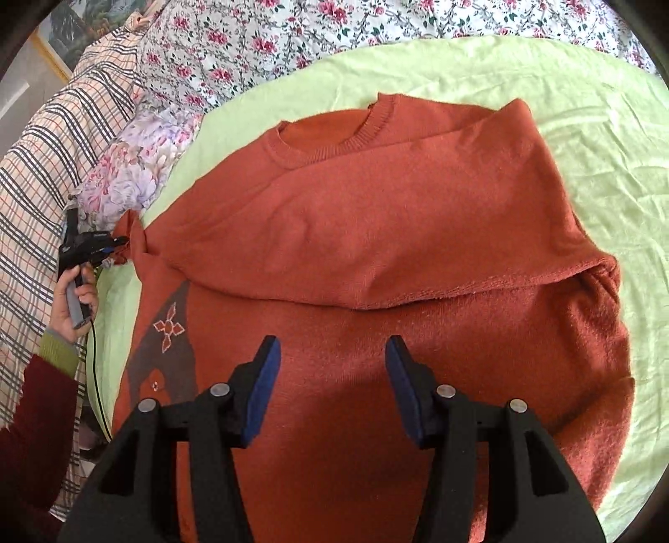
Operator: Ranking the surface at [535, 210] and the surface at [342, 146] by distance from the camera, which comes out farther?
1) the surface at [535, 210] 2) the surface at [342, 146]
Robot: 2)
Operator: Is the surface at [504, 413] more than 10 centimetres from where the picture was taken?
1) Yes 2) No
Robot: 2)
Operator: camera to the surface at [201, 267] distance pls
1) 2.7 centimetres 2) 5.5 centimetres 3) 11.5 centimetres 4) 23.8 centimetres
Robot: 4)
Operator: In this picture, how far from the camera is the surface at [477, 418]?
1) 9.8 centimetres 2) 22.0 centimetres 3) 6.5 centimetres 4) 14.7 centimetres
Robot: 3)
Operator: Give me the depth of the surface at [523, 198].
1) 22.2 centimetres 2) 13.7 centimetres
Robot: 2)
